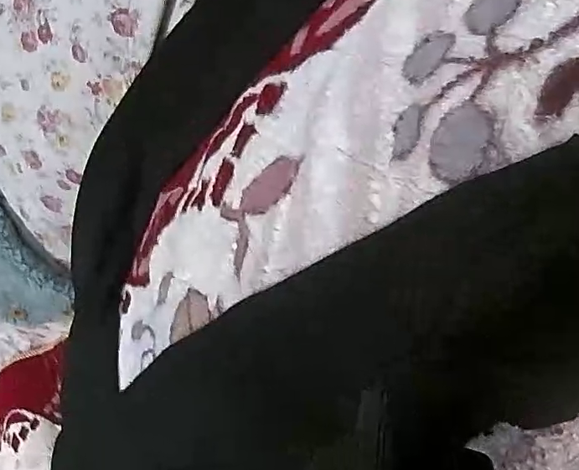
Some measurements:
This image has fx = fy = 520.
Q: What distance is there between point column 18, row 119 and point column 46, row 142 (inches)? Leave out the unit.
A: 2
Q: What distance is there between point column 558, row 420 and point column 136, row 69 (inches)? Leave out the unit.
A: 16
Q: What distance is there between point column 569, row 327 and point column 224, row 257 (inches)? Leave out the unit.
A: 8
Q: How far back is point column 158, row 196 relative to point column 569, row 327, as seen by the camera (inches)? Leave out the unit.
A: 11
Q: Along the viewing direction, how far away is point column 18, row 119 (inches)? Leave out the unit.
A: 19
